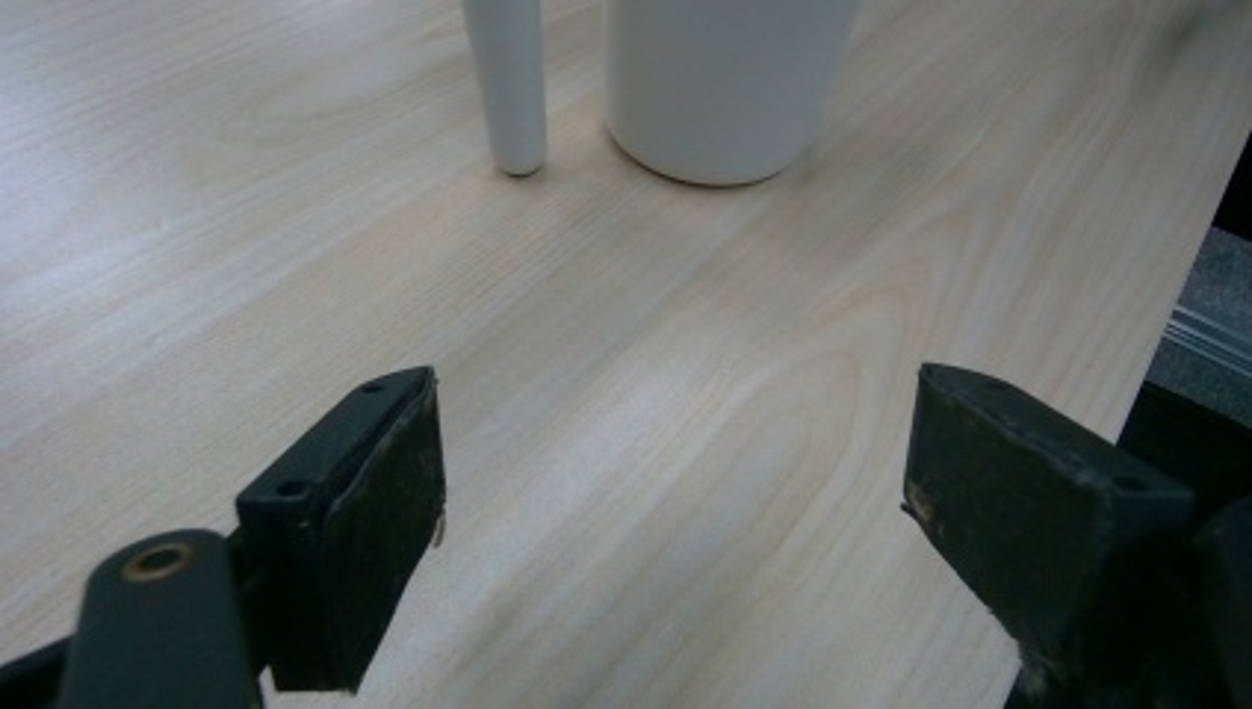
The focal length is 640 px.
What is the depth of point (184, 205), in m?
0.186
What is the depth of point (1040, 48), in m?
0.283
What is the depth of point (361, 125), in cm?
21.4
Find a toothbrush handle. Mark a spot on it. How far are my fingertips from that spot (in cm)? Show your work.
Where the fingertips would meet: at (684, 391), depth ≈ 11.2 cm
Toothbrush handle: at (509, 128), depth ≈ 18.5 cm
Ahead = object depth - fingertip depth = 18.5 - 11.2 = 7.3 cm
Right of the fingertips ≈ -4.4 cm
Down from the fingertips ≈ -7.2 cm
Total distance = √(ahead² + right² + down²) = √(7.3² + (-4.4)² + (-7.2)²) = 11.2 cm
